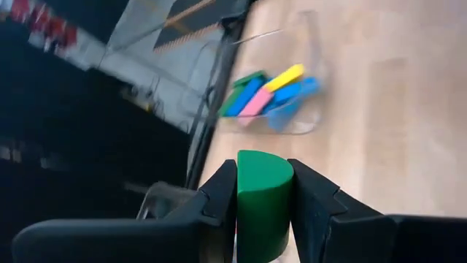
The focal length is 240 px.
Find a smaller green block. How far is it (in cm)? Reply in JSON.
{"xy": [232, 98], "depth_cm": 49.1}
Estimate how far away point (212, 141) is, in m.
0.52
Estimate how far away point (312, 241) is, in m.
0.07
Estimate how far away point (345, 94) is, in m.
0.38
